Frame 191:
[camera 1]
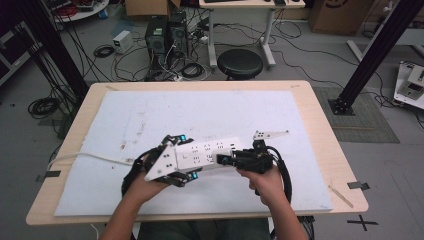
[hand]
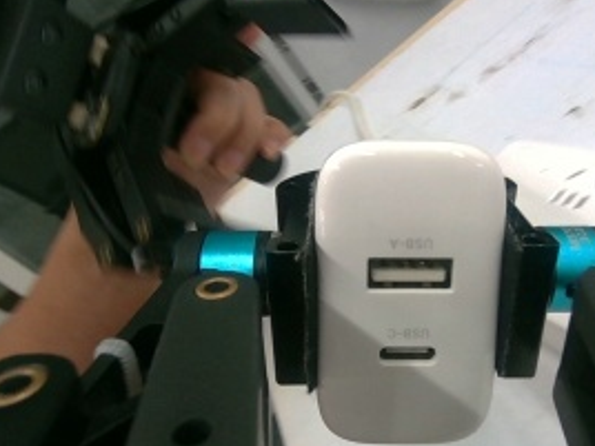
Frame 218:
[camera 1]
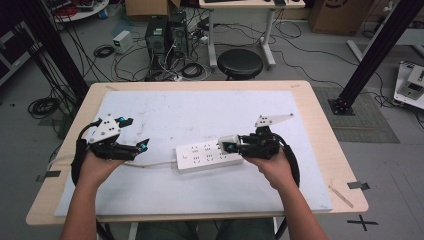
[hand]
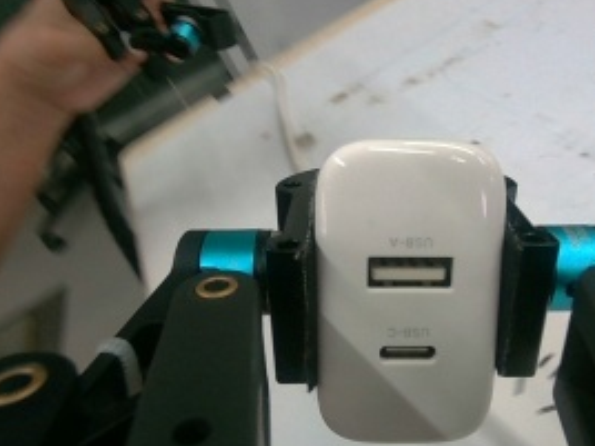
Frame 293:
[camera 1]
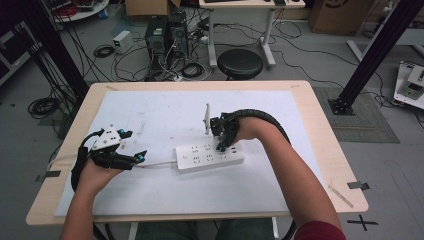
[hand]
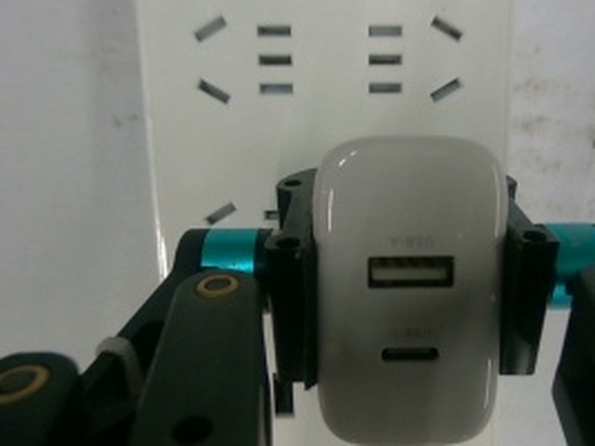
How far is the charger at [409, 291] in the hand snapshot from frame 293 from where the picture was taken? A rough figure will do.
about 88 mm
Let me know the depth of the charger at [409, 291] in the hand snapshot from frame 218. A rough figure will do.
about 88 mm
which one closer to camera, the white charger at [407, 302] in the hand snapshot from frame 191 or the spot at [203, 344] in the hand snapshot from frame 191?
the spot at [203, 344] in the hand snapshot from frame 191
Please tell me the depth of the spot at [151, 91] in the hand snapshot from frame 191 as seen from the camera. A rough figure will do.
about 205 mm
